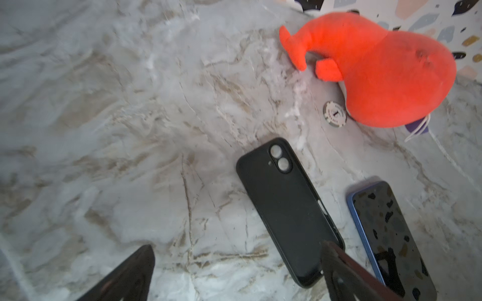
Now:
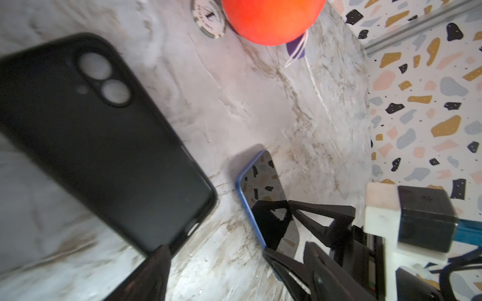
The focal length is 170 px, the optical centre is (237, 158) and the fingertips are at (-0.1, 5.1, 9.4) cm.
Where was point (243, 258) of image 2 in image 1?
out of view
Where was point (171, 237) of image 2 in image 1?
[308, 271]
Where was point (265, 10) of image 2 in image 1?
[385, 108]
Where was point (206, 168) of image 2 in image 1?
[334, 221]
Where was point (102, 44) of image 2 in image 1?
[281, 140]
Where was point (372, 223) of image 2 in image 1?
out of view
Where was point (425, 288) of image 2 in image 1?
out of view
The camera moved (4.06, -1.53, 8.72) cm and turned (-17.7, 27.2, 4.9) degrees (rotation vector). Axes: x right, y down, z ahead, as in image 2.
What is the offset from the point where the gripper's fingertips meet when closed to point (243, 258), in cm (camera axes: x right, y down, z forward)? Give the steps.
Same point in image 1: out of view, so can't triangulate
Estimated depth ≈ 19.3 cm
Right of the camera ≈ 0.6 cm
Down from the camera ≈ 10.7 cm
From the fingertips = (right, down, depth) − fingertips = (0.6, 10.7, 19.3) − (-0.1, 5.1, 9.4) = (0.7, 5.6, 9.9) cm
Is that point where the fingertips would close? no
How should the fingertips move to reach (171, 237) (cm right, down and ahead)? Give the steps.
Same point in image 1: (308, 271)
Lens distortion: small
Without the rotation = (308, 271) rotated by (17.7, -27.2, -4.9) degrees = (225, 199)
Disparity in x = 225 − 171 = 54 px
Pixels from centre = 225 − 237 = -12 px
Depth = (focal length × move right − pixels from centre × move ahead) ÷ disparity = (170 × 4.06 − (-12) × 8.72) ÷ 54 = (690.2 − (-104.64)) ÷ 54 = 794.84 ÷ 54 = 14.7 cm
Right of the camera ≈ -5.7 cm
Down from the camera ≈ 6.4 cm
From the fingertips = (right, down, depth) − fingertips = (-5.7, 6.4, 14.7) − (-0.1, 5.1, 9.4) = (-5.6, 1.3, 5.3) cm
Is that point where the fingertips would close? no
